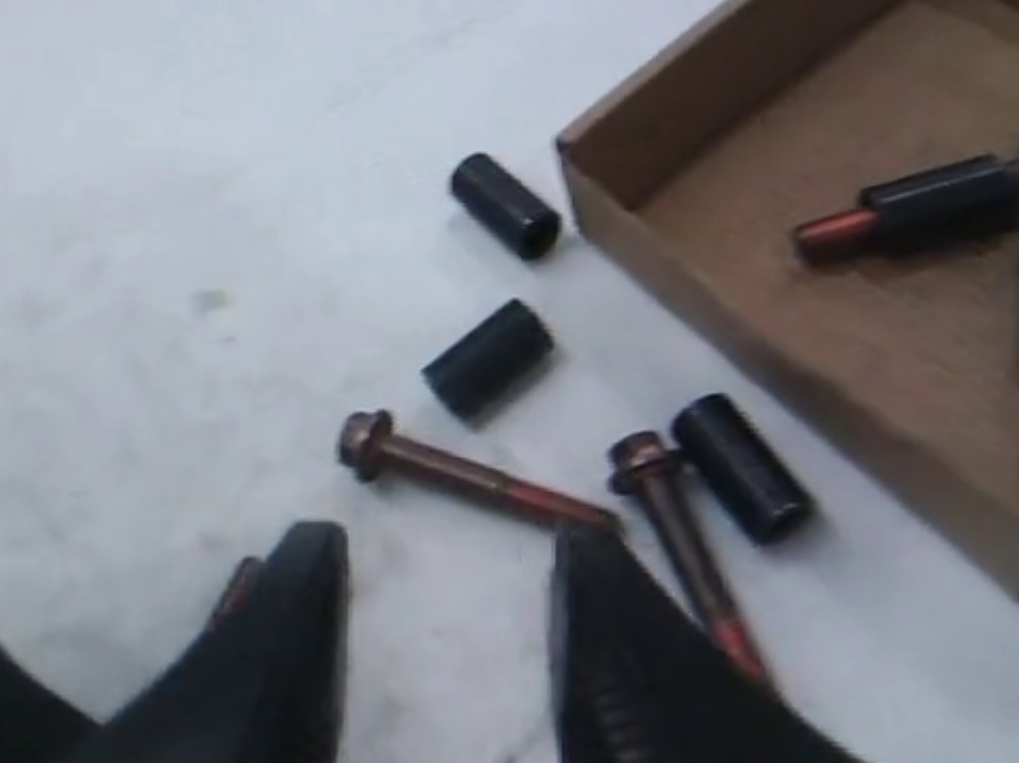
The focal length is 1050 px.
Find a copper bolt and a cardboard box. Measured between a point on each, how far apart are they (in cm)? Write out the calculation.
Copper bolt: pixel (646, 464), depth ≈ 25.1 cm
Cardboard box: pixel (958, 16), depth ≈ 32.1 cm
Difference across the image ≈ 16.6 cm
Depth difference = 32.1 - 25.1 = 7.0 cm
Total distance = √(difference across the image² + depth difference²) = √(16.6² + 7.0²) = 18.0 cm
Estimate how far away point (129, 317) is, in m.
0.334
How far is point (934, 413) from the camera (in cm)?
25.6
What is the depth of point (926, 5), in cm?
32.7
